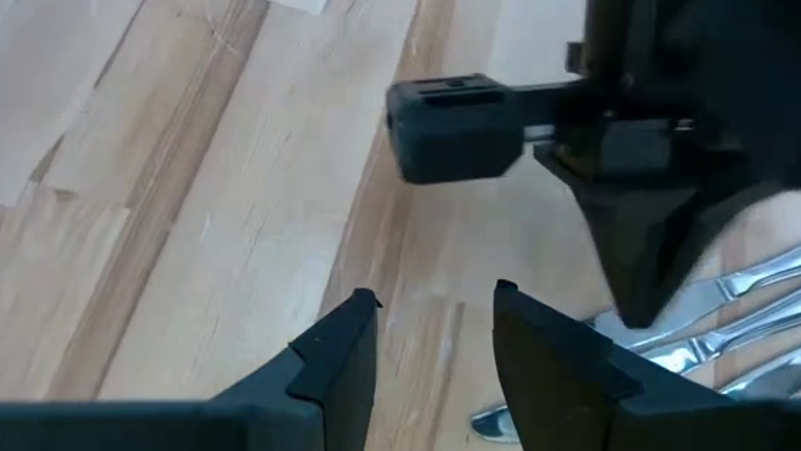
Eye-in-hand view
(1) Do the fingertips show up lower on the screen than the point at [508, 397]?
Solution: No.
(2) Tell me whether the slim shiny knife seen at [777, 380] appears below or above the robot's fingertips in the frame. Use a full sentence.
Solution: The slim shiny knife seen at [777, 380] appears below the robot's fingertips in the frame.
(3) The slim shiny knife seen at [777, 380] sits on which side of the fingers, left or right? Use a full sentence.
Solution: To bring the tool in line with the slim shiny knife seen at [777, 380], nudge it right.
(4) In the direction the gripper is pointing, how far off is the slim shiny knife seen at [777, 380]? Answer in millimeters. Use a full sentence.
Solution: The slim shiny knife seen at [777, 380] lies ahead of the gripper tips, along the gripper axis, by 84 millimetres.
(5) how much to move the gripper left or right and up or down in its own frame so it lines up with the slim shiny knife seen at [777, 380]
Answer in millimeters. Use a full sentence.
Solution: To line the gripper up with the slim shiny knife seen at [777, 380] in its own frame, it should move 169 millimetres to the right and 84 millimetres down.
